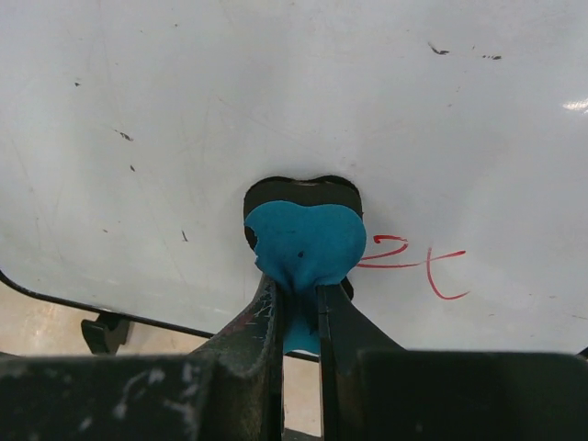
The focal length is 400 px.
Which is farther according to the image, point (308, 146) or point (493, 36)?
point (308, 146)

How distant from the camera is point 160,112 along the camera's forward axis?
0.12 metres

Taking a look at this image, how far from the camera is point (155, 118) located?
124mm

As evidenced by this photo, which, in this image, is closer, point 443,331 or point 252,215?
point 252,215

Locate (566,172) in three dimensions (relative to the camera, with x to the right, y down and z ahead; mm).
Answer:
(77, -14, 107)

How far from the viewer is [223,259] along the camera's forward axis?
0.17 m

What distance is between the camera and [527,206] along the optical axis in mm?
117

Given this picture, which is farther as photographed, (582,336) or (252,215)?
(582,336)

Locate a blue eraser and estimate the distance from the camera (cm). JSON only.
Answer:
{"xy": [307, 243], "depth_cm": 11.9}

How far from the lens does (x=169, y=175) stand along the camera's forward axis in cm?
14.0

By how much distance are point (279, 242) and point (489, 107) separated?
0.223 ft

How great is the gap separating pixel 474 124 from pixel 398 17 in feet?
0.11

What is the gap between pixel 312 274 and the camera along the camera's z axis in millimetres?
123

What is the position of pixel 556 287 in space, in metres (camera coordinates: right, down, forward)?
(0.098, 0.025, 0.141)

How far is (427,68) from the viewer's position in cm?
9.4

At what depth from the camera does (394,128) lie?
4.25 inches

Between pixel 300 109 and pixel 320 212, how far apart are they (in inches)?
1.15
